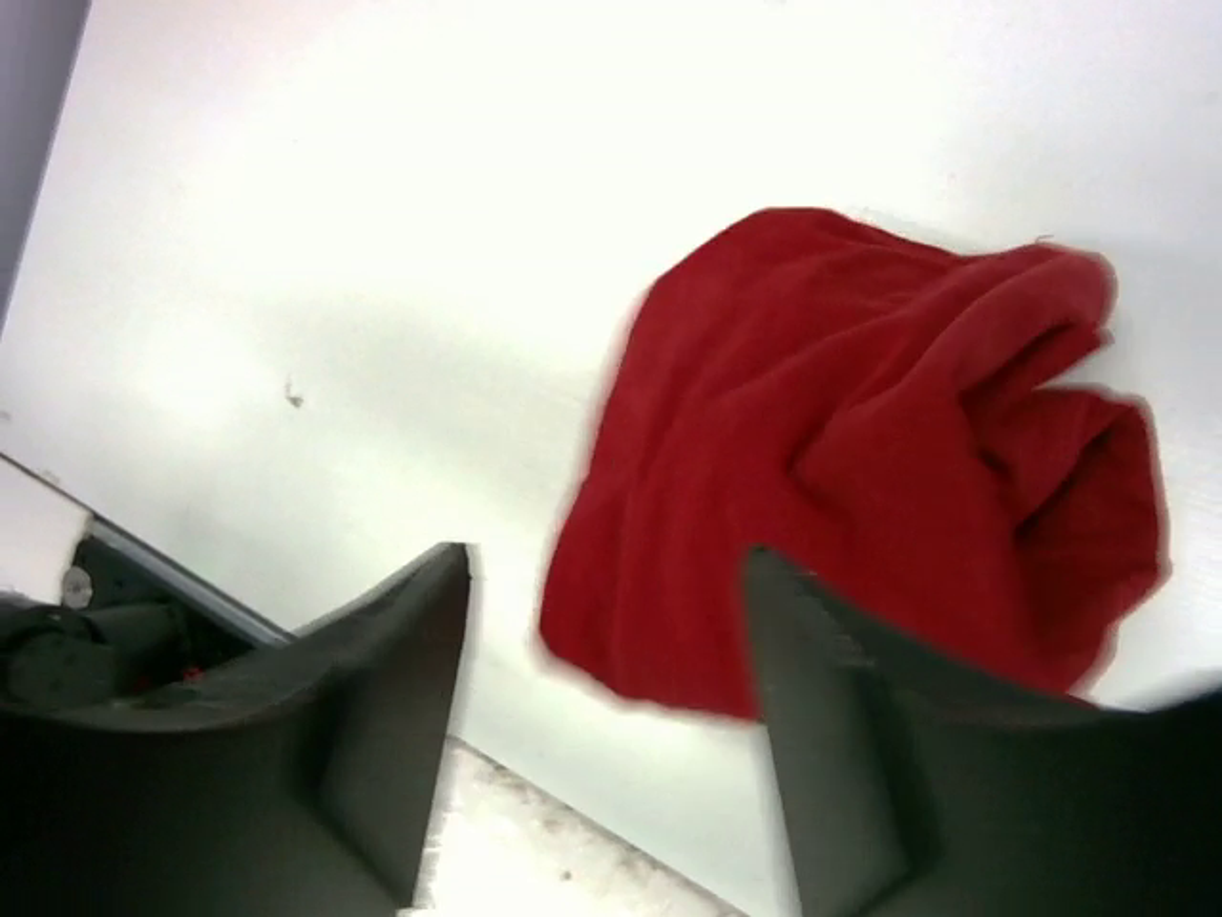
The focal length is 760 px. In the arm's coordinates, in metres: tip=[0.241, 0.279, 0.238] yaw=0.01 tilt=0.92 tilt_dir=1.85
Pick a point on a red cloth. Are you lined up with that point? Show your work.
Red cloth: pixel (825, 400)
Where the gripper would land if lowered straight down: (771, 503)
Error right in the image ≈ 0.031 m
Error up in the image ≈ 0.045 m
Image right, in the arm's axes = (cos(yaw), sin(yaw)) = (cos(0.01), sin(0.01)) = (1.000, 0.010)
Image up, in the arm's axes = (-sin(yaw), cos(yaw)) = (-0.010, 1.000)
Move = error right × image right + error up × image up = 0.031 × (1.000, 0.010) + 0.045 × (-0.010, 1.000) = (0.031, 0.045) m
Goal = tip + move = (0.241, 0.279) + (0.031, 0.045) = (0.272, 0.324) m
Distance to move = √(0.031² + 0.045²) = 0.055 m
Lined up (within 0.02 m)? 0.055 ≥ 0.02, so no
